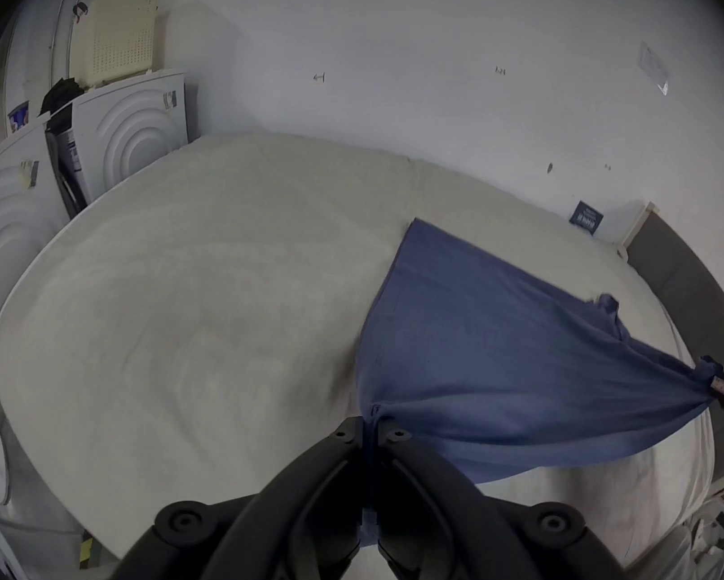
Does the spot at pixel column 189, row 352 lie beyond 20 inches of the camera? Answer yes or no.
no
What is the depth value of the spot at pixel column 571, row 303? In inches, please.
15.5 inches
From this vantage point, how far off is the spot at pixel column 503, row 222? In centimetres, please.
61.1 centimetres
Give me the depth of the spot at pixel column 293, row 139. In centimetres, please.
82.5 centimetres
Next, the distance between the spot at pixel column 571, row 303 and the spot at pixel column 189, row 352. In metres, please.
0.624 metres
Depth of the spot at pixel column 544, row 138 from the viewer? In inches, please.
28.7 inches
